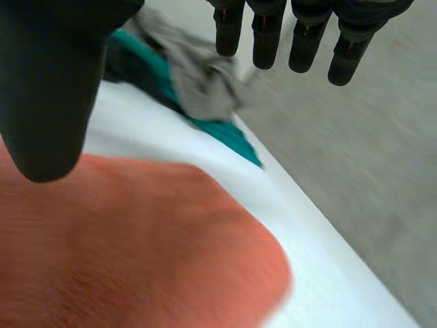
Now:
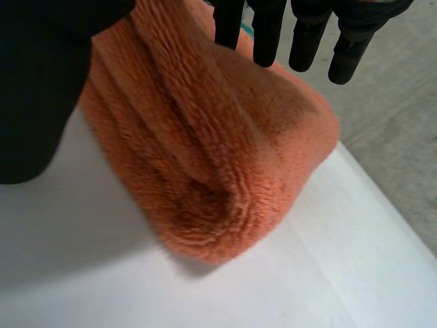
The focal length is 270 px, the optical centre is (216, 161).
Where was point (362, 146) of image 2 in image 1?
[367, 242]
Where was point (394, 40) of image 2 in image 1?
[382, 133]
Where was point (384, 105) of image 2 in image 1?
[383, 197]
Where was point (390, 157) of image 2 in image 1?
[398, 256]
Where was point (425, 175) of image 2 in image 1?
out of view
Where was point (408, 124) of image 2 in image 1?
[412, 218]
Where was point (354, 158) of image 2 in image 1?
[359, 255]
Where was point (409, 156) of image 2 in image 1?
[420, 256]
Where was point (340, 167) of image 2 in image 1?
[329, 283]
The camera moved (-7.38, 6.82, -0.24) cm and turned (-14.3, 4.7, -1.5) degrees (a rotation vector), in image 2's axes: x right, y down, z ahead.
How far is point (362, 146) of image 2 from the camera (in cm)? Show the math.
Same point in image 1: (367, 242)
Lens distortion: small
Without the rotation = (367, 242) rotated by (14.3, -4.7, 1.5) degrees = (332, 174)
Parallax in x = 332 - 362 = -30 px
Pixels from centre = 332 - 216 = 116 px
Depth = (focal length * move right - pixels from centre * move ahead) / parallax = (270 * (-7.38) - 116 * (-0.24)) / (-30) = (-1992.6 - (-27.84)) / (-30) = -1964.76 / (-30) = 65.5 cm
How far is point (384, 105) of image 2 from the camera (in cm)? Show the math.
Same point in image 1: (383, 197)
Lens distortion: small
Without the rotation = (383, 197) rotated by (14.3, -4.7, 1.5) degrees = (353, 133)
Parallax in x = 353 - 384 = -31 px
Pixels from centre = 353 - 216 = 137 px
Depth = (focal length * move right - pixels from centre * move ahead) / parallax = (270 * (-7.38) - 137 * (-0.24)) / (-31) = (-1992.6 - (-32.88)) / (-31) = -1959.72 / (-31) = 63.2 cm
